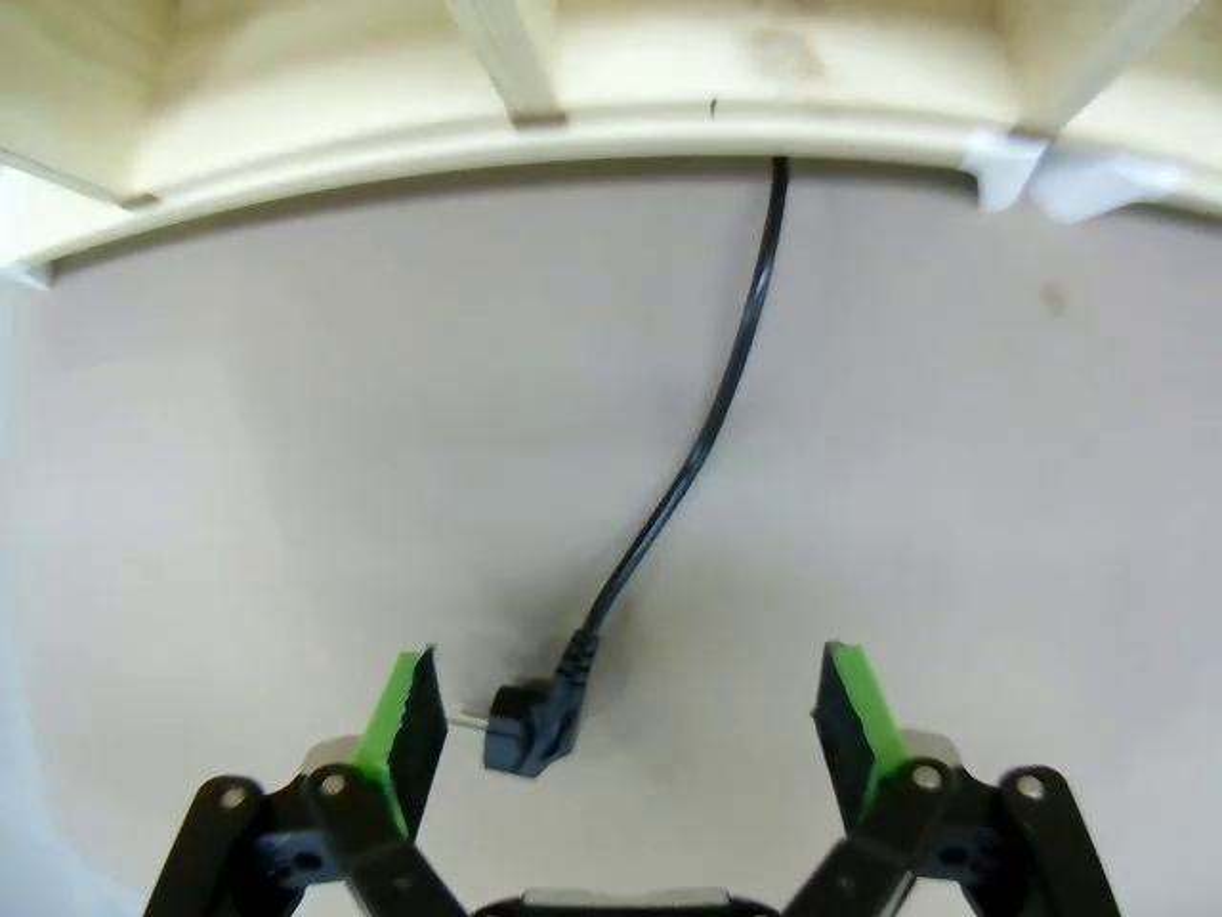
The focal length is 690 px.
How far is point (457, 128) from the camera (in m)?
0.232
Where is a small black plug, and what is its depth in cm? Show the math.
Position in the image: (537, 715)
Opposite edges: (499, 690), (579, 709)
Apparent size = sqrt((579 - 499)**2 + (709 - 690)**2) = 82 px
Real size ~ 3.4 cm
Distance = focal length * real size / apparent size = 690 * 3.4 / 82 = 28.6 cm
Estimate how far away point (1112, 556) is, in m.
0.258
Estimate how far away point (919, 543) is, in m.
0.270
